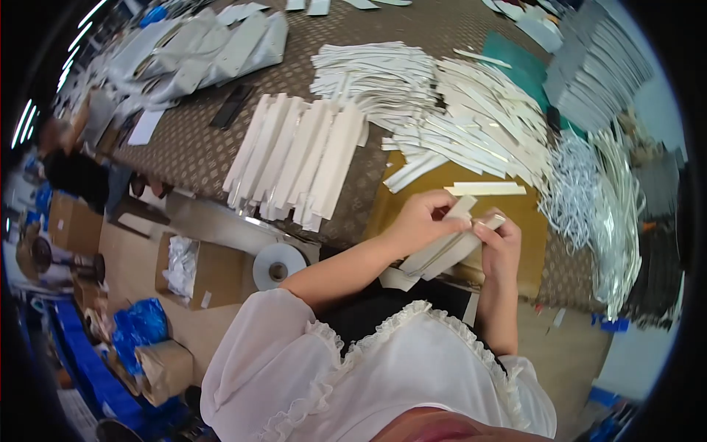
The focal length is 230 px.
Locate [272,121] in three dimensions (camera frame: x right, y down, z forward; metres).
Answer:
(-0.159, -0.202, 0.416)

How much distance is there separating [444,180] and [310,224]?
0.283m

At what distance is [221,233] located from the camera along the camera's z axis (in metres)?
1.168

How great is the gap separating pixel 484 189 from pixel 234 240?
1232 millimetres

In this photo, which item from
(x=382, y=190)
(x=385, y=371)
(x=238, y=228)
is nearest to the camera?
(x=385, y=371)

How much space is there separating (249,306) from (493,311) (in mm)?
351

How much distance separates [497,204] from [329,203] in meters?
0.369

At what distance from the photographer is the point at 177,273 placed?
89.5 centimetres

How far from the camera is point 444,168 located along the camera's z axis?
17.30 inches

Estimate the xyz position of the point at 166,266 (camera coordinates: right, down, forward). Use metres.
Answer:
(-0.985, 0.254, 0.898)

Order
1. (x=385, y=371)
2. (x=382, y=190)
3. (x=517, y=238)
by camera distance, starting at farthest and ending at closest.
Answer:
(x=382, y=190) > (x=517, y=238) > (x=385, y=371)

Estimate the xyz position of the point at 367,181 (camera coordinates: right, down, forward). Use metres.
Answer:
(0.036, -0.075, 0.451)

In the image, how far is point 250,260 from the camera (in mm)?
1194

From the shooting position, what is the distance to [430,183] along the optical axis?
434mm

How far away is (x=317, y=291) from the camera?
12.43 inches

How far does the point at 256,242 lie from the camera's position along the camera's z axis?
1.207m

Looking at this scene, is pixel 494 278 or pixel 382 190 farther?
pixel 382 190

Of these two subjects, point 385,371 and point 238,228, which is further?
point 238,228

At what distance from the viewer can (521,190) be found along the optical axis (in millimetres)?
420

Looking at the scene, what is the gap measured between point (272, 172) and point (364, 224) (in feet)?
0.674

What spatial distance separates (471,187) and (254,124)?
477 millimetres

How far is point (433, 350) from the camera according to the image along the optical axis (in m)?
0.218

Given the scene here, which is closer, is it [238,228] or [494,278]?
[494,278]
